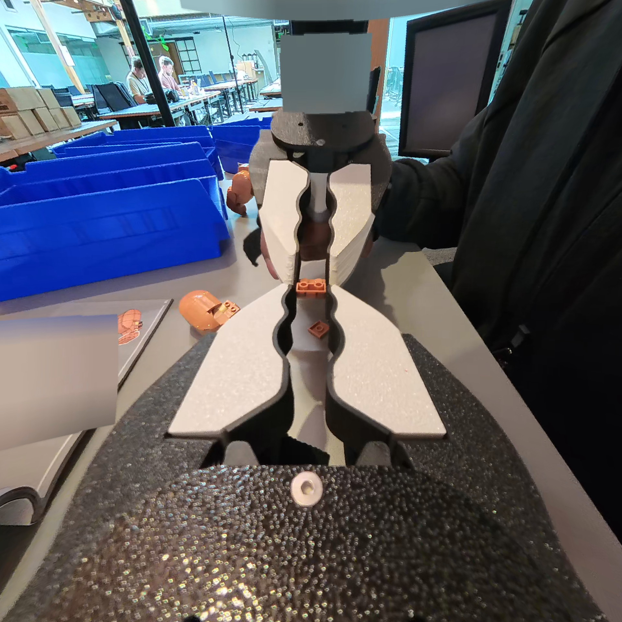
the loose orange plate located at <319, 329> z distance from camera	244 mm
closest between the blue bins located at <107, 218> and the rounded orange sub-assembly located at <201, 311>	The rounded orange sub-assembly
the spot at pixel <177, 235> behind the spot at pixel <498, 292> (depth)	86 mm
